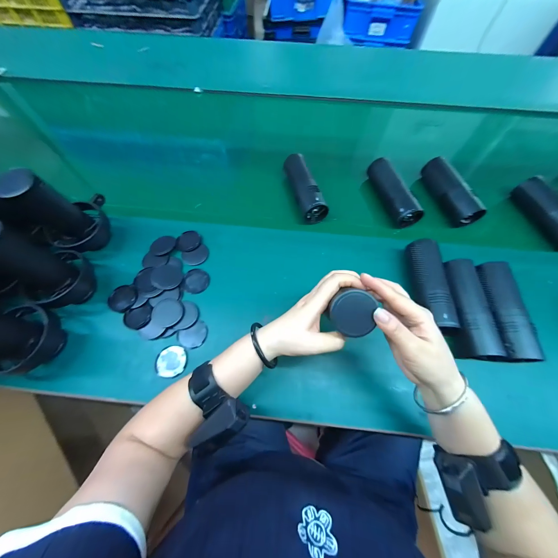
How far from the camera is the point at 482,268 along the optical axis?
403mm

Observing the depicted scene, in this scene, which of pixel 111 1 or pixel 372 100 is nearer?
pixel 111 1

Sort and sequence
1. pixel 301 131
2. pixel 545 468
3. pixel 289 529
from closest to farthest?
pixel 289 529 < pixel 545 468 < pixel 301 131

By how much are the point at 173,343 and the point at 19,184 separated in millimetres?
316

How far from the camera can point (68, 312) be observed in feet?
1.346

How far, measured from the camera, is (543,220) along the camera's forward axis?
19.16 inches

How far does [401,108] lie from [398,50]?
1.022 feet

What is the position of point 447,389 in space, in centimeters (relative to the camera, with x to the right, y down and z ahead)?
(17.7, 11.6, 24.6)

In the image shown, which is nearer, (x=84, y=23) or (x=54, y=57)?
(x=54, y=57)

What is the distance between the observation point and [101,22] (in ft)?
4.023

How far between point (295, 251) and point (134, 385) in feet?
1.292

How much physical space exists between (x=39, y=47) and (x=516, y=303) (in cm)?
166.2

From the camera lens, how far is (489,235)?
538 millimetres

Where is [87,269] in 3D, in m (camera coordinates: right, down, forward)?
(-0.336, -0.017, 0.412)

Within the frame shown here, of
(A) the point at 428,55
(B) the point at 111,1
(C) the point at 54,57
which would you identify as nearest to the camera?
(C) the point at 54,57

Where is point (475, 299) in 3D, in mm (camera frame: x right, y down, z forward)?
(317, 32, 380)

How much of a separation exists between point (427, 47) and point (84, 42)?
1.766 m

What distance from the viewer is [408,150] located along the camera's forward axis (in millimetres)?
1830

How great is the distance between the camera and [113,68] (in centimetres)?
90.4

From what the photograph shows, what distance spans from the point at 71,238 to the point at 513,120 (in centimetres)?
218.0

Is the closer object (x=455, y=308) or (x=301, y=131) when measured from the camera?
(x=455, y=308)

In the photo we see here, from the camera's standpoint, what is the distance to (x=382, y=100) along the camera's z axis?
1.614 m

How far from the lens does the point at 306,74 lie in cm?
152.2
